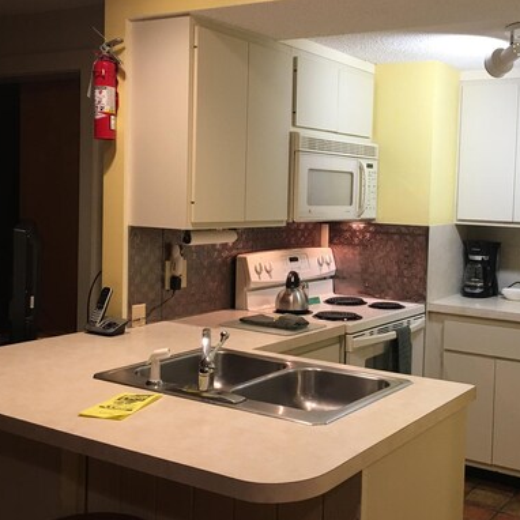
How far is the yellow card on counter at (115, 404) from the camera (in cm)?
186.9
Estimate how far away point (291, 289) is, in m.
3.457
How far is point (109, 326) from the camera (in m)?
2.748
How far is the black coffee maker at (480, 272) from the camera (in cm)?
411.7
